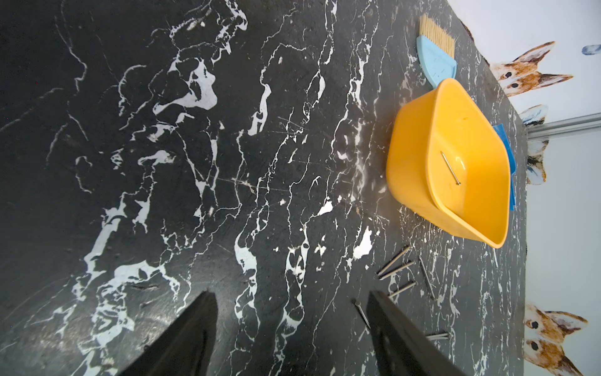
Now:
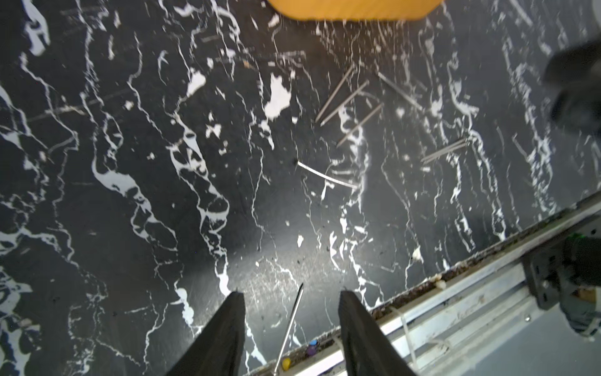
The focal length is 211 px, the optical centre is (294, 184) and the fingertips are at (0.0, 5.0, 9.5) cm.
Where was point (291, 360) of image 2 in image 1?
out of view
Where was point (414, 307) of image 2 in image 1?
out of view
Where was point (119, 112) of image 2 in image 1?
[274, 204]
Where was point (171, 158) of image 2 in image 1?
[287, 257]
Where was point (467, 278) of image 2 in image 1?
out of view
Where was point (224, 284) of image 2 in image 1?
out of view
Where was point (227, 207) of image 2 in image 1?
[301, 318]
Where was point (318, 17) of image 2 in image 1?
[403, 202]
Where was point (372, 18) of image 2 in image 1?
[428, 219]
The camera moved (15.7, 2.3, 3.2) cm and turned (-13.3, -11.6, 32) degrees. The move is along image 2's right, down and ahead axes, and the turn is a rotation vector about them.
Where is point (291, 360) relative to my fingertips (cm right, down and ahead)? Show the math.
Same point in image 1: out of view, so can't triangulate
Depth by eye ≈ 19.0 cm
Right of the camera ≈ -0.3 cm
Down from the camera ≈ 15.0 cm
Offset = (right, down, depth) - fingertips = (-0.3, 15.0, 19.0) - (0.0, 5.0, 9.5) = (-0.3, 10.0, 9.5) cm
If I closed now, would that point be between the fingertips? no
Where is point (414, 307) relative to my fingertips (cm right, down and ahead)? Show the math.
Same point in image 1: out of view, so can't triangulate
Depth by eye ≈ 22.9 cm
Right of the camera ≈ 13.2 cm
Down from the camera ≈ 12.6 cm
Offset = (right, down, depth) - fingertips = (13.2, 12.6, 22.9) - (0.0, 5.0, 9.5) = (13.2, 7.6, 13.4) cm
If I closed now, would that point be between the fingertips? no
